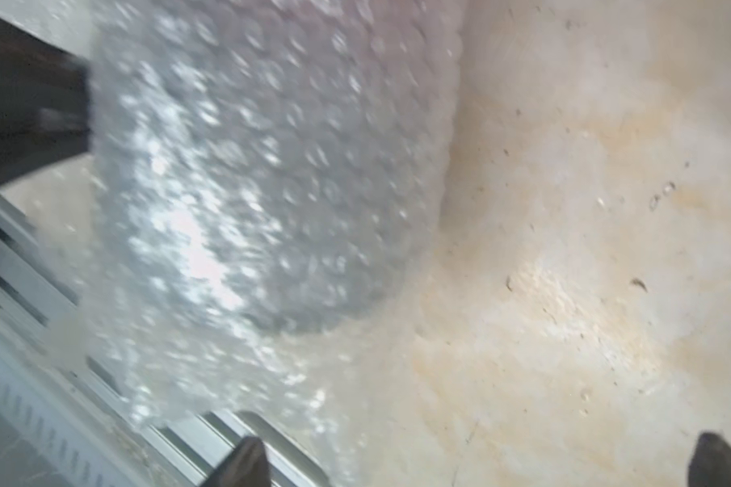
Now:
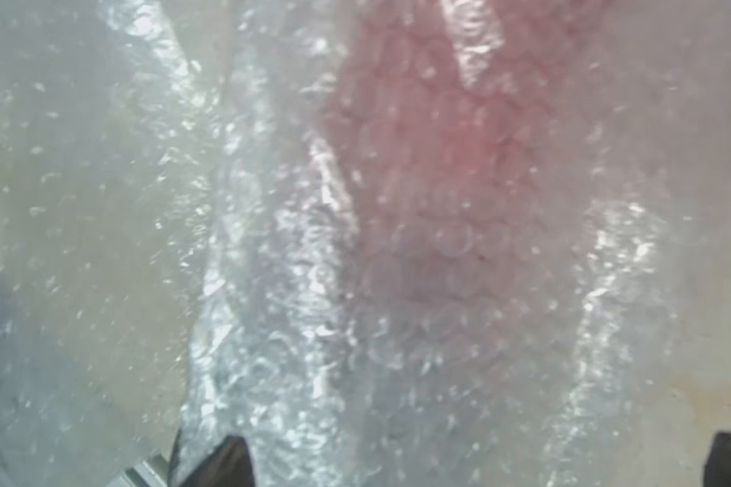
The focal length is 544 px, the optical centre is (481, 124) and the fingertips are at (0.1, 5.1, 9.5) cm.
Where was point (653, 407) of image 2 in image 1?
[568, 154]
